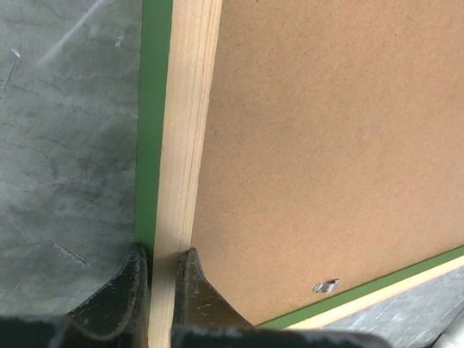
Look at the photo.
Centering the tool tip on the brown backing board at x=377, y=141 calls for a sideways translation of 10.3 cm right.
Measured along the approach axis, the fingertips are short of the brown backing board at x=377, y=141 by 6.4 cm.
